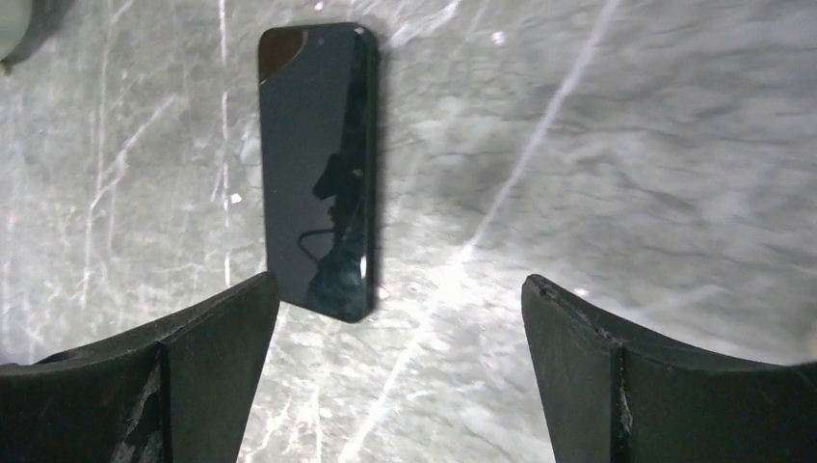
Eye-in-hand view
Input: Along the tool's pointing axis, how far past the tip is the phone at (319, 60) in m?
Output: ~0.108 m
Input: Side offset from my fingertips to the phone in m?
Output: Left by 0.041 m
